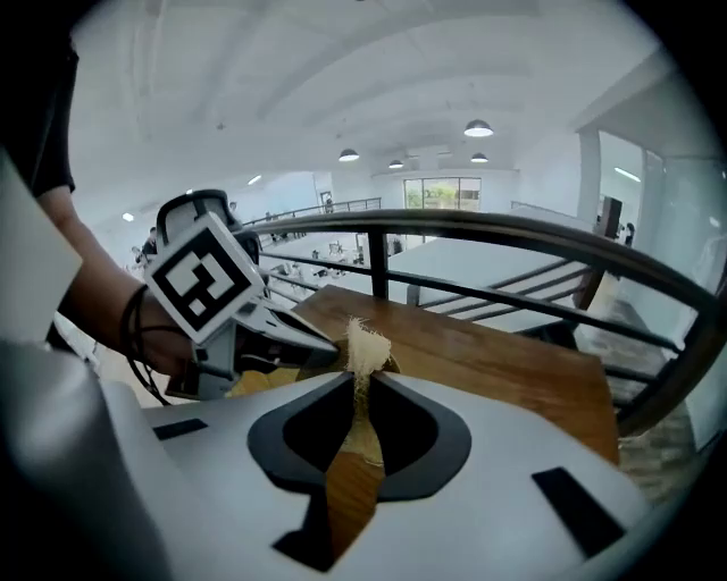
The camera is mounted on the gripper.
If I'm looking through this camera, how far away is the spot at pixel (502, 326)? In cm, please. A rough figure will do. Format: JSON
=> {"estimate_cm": 165}
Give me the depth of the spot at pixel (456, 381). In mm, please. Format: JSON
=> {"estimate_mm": 300}
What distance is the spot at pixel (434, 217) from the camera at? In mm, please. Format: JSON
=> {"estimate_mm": 434}
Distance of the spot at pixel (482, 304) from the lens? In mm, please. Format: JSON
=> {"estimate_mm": 1798}
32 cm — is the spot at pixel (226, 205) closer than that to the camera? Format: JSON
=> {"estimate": false}
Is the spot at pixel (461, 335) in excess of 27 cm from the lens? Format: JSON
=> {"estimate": true}
